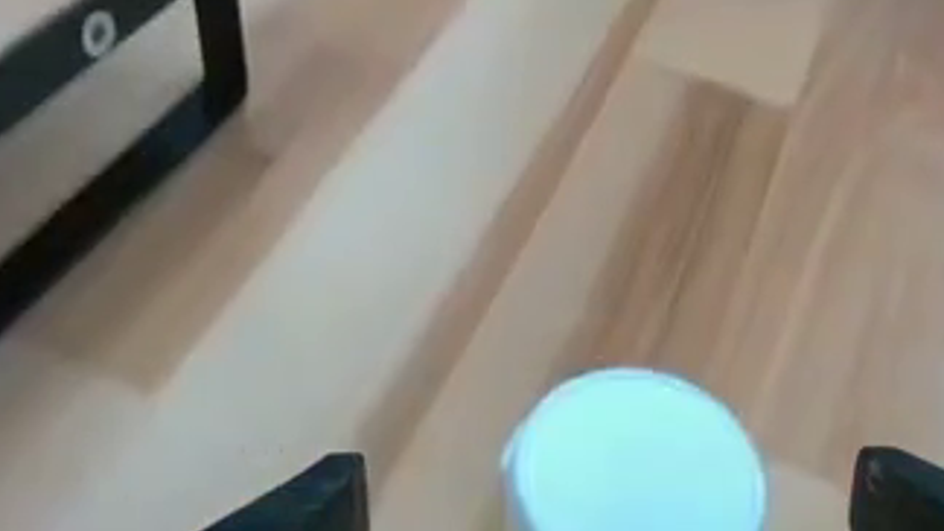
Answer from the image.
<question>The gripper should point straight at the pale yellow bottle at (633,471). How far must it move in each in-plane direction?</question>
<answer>0.001m right / 0.012m up</answer>
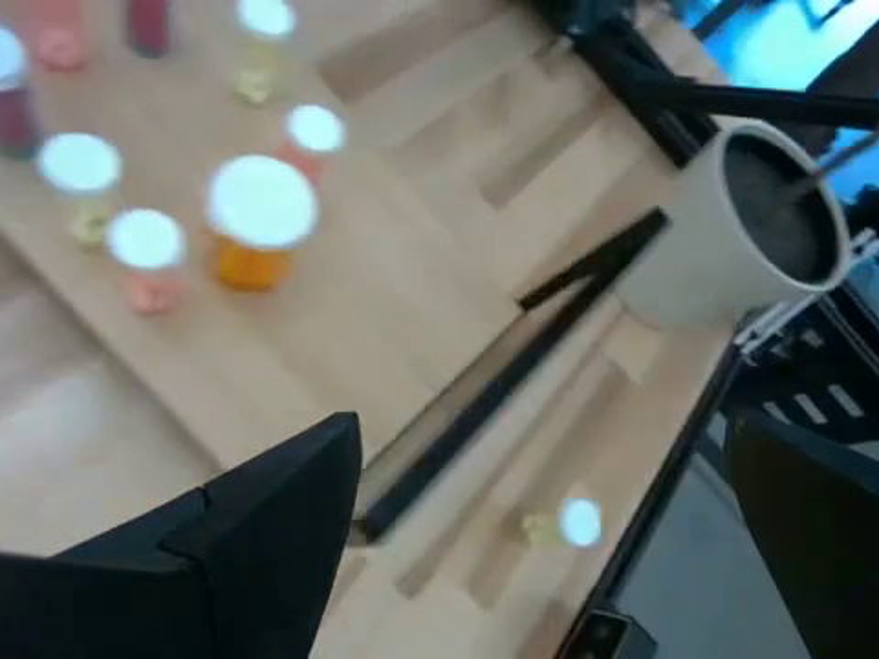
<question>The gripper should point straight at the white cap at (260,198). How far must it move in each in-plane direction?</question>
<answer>0.111m left / 0.023m up</answer>
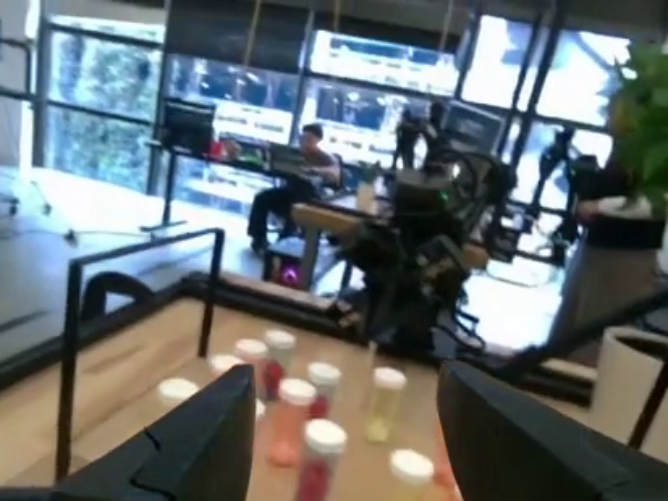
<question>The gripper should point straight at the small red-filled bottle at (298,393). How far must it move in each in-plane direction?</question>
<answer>0.011m left / 0.136m down</answer>
